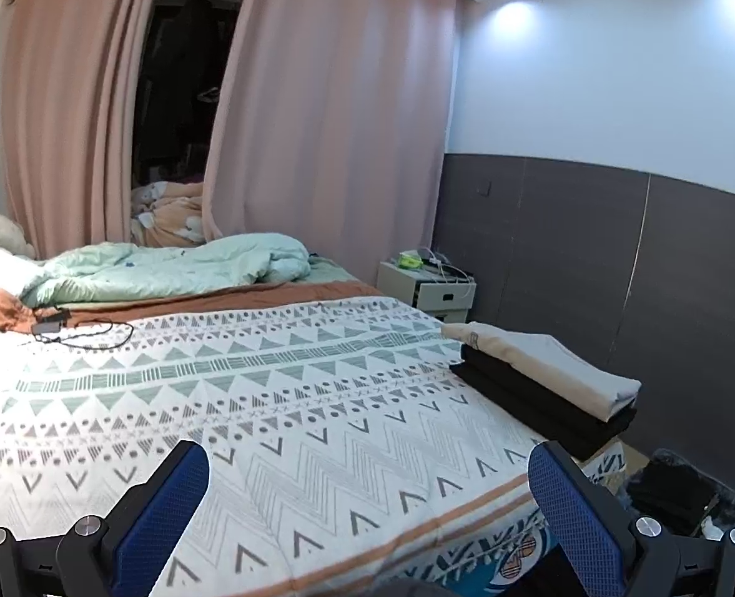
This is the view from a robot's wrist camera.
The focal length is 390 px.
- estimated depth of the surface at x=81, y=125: 1.30 m
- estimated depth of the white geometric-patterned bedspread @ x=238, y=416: 0.65 m
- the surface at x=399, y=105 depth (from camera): 2.07 m
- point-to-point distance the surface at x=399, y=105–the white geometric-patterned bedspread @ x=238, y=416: 2.01 m
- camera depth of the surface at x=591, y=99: 1.49 m
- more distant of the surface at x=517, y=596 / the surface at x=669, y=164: The surface at x=669, y=164
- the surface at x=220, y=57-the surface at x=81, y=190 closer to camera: The surface at x=81, y=190
